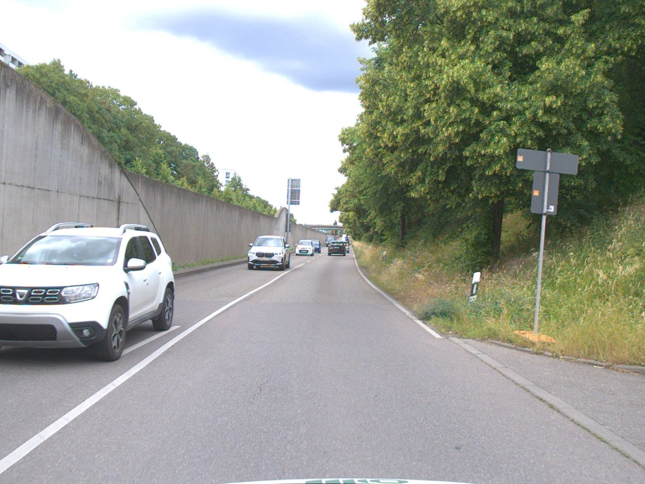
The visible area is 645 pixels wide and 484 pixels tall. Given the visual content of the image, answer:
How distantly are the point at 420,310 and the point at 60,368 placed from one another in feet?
25.0

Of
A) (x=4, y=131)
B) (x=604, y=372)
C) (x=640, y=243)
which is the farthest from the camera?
(x=4, y=131)

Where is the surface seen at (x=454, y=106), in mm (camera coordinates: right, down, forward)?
(2989, -2925, 14748)

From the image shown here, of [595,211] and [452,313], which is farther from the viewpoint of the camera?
[595,211]

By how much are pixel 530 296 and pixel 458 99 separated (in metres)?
4.69

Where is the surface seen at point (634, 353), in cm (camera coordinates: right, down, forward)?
(414, 141, 864)

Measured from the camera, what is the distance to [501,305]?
12552mm

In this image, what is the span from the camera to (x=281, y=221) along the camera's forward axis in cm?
6855

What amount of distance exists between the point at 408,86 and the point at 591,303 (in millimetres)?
7075

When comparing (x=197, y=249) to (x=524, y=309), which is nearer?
(x=524, y=309)

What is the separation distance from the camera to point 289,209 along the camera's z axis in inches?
2913

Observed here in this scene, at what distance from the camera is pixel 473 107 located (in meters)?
14.4

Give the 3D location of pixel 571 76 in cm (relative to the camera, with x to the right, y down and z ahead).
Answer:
(534, -339, 1394)

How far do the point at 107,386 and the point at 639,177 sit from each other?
49.8 ft

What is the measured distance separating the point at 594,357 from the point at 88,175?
47.2 feet

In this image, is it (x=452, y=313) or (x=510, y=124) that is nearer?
(x=452, y=313)

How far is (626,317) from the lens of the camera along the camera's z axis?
948 centimetres

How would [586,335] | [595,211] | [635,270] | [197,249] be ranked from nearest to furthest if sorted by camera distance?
1. [586,335]
2. [635,270]
3. [595,211]
4. [197,249]

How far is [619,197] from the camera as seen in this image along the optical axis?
17124 millimetres

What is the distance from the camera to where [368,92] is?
63.5 feet

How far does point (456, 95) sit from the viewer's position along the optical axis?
1481 cm

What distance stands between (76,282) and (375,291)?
1197 centimetres

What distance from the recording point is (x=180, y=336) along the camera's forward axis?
1001 cm
